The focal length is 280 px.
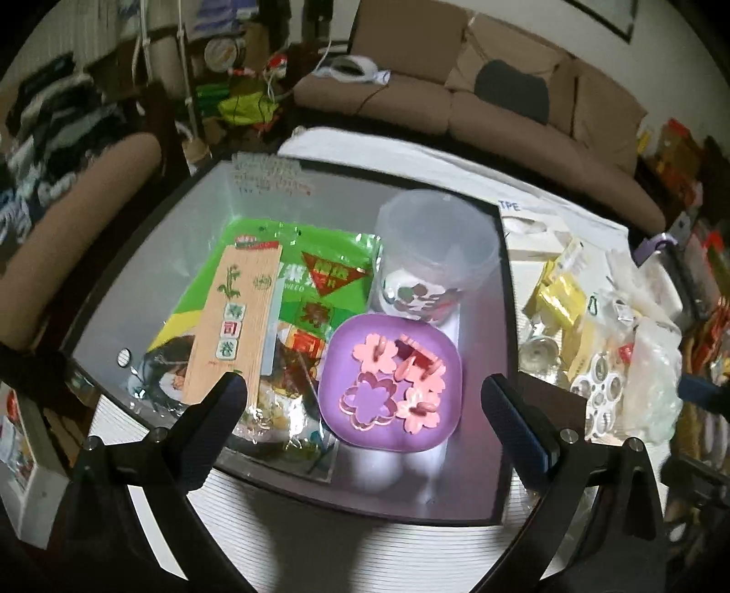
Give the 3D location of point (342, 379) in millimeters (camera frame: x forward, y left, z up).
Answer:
(244, 18, -76)

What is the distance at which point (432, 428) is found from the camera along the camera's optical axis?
8.86 inches

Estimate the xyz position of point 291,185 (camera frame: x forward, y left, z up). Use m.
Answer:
(0.299, 0.082, 0.126)

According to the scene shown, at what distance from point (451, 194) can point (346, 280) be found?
0.483 feet

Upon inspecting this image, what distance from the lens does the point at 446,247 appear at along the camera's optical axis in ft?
0.996

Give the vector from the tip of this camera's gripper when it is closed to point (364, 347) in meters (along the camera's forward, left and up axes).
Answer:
(0.135, -0.002, -0.015)

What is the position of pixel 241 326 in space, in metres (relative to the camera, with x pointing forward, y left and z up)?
(0.263, 0.122, -0.031)

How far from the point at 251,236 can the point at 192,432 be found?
0.309m

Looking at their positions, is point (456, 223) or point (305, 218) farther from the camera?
point (305, 218)

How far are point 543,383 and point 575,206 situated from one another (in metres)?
0.484

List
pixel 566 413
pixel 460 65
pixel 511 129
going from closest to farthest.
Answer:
pixel 566 413
pixel 511 129
pixel 460 65

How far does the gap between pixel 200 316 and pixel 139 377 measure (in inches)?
3.77

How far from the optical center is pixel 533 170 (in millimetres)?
844

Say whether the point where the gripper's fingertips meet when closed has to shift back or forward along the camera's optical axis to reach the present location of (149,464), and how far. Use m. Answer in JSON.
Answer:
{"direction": "back", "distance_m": 0.082}

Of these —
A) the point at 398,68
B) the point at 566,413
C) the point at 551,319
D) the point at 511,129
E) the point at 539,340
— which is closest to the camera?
the point at 566,413

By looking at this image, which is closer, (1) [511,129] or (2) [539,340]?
(2) [539,340]

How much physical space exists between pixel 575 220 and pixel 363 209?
1.619 feet

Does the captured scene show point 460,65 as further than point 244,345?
Yes

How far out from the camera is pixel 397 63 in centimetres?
106.6

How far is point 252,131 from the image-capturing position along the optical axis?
3.614 ft

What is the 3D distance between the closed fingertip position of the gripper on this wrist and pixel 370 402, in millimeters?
122

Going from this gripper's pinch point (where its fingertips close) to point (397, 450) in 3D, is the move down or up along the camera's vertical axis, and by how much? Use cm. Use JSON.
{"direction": "down", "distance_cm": 9.2}

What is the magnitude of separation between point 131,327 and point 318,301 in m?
0.202

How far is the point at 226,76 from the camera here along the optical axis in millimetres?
974

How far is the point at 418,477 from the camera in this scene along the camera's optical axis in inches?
8.15

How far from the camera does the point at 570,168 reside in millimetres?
792

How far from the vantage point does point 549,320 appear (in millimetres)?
292
